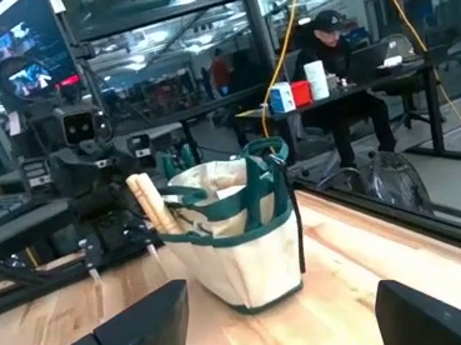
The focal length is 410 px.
Q1. For alignment with the bag at x=231, y=204, would you move the gripper left or right?
A1. Left

Q2. Along the gripper's pointing direction, would the bag at x=231, y=204 lie beyond a 50 centimetres advance?
A2. No

